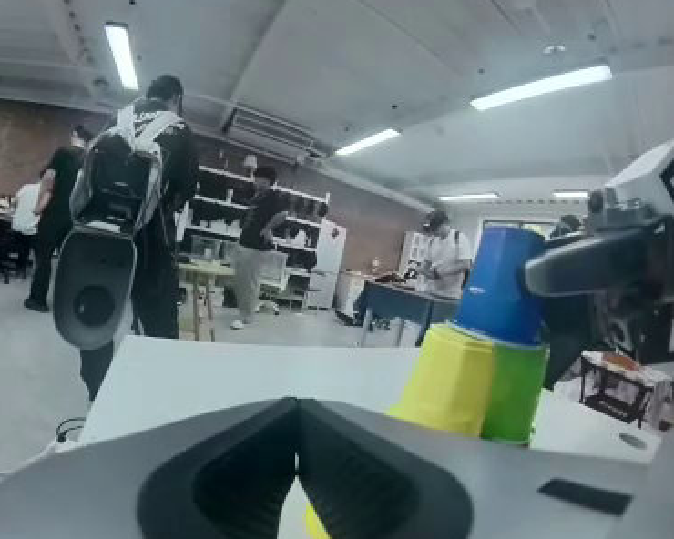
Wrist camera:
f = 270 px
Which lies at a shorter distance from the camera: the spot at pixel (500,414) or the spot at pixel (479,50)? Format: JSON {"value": "spot at pixel (500,414)"}
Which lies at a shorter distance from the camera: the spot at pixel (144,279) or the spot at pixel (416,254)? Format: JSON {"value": "spot at pixel (144,279)"}
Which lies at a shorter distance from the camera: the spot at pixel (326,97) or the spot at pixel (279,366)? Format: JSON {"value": "spot at pixel (279,366)"}
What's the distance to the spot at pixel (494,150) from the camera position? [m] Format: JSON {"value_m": 3.57}
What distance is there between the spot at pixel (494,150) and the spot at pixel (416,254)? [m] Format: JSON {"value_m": 2.23}
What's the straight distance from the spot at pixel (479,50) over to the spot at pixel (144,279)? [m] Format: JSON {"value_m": 2.92}
